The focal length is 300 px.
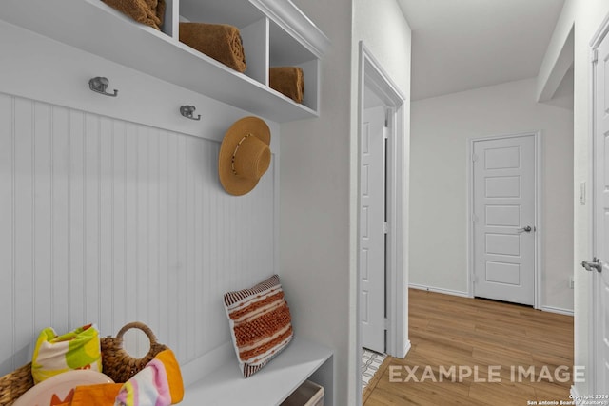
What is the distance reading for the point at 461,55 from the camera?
300cm

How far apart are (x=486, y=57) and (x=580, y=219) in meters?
1.99

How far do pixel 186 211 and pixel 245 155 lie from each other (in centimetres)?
33

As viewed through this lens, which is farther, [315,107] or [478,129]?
[478,129]

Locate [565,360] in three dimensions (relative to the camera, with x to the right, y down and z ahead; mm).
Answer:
(2014, 1218, 2336)

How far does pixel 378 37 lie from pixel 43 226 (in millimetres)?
1902

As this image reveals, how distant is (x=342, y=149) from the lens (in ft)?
4.95

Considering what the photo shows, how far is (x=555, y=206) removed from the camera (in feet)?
11.1

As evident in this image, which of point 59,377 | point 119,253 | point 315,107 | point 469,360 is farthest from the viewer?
point 469,360

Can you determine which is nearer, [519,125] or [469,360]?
[469,360]

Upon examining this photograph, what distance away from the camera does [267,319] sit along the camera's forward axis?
143 centimetres

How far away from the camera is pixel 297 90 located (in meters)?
1.42

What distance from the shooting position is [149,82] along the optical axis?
1.05 meters

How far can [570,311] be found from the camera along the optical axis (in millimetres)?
3289

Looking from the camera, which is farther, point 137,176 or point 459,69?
point 459,69

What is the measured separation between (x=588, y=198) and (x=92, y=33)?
2.33 meters

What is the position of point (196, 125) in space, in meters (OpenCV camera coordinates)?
(-0.44, -0.32, 1.23)

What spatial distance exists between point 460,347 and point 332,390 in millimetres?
1556

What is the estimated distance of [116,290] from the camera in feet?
3.28

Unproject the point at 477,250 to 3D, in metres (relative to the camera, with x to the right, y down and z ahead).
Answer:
(2.18, 0.60, 3.83)

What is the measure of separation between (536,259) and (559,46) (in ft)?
7.45

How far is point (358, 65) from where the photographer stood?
1573 millimetres

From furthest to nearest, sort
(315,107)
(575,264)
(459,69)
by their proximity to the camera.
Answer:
(459,69) → (575,264) → (315,107)
